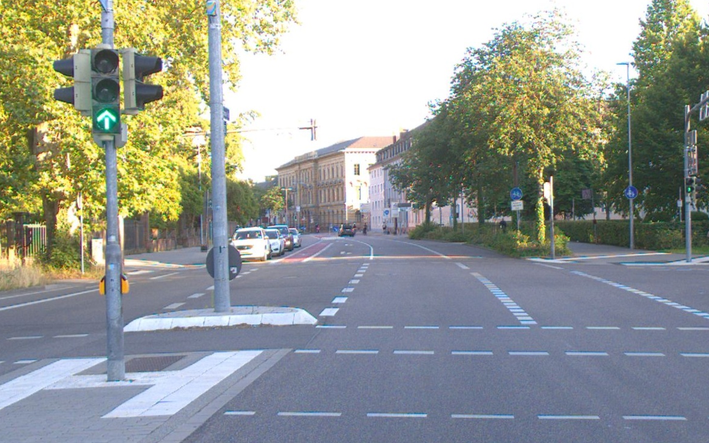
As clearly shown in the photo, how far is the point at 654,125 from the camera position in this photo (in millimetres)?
46425

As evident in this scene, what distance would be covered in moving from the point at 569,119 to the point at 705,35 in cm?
911

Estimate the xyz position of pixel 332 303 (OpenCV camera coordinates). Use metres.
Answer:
(-0.43, 1.57, 19.81)

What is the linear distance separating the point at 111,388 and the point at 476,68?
42398mm

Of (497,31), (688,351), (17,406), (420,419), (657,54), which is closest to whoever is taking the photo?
(420,419)

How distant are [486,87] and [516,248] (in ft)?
24.9

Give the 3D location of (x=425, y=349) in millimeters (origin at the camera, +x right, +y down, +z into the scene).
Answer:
(892, 1524, 12197)

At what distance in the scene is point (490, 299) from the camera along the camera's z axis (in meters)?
20.1

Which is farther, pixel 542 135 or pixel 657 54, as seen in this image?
pixel 657 54

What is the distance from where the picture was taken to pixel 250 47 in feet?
134

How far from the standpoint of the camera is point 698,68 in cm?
4474

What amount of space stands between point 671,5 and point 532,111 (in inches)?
740

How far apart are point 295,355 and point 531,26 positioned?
33.4 m

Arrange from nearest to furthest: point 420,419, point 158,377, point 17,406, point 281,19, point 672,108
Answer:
point 420,419 → point 17,406 → point 158,377 → point 281,19 → point 672,108

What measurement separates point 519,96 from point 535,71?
4.19 meters

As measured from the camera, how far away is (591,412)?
7.99 m

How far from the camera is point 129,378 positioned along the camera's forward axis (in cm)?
1014

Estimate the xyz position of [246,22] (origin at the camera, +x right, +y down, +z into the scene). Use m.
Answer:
(-4.45, -7.82, 41.00)

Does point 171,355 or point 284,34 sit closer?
point 171,355

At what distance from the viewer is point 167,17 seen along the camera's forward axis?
38.7 m

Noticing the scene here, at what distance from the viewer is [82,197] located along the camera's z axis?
37.0 m

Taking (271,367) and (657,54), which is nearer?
(271,367)

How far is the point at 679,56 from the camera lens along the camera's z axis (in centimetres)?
4564
